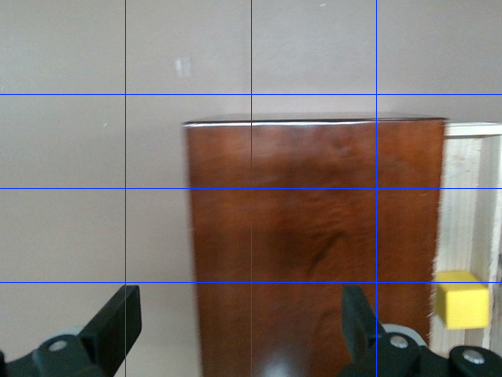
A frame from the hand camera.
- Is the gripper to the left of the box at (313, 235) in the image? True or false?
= True.
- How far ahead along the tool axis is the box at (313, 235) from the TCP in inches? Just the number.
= 7.4
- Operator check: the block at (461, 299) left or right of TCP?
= right
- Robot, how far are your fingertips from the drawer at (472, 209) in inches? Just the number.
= 15.5
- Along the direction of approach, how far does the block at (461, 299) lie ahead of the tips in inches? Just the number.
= 8.8
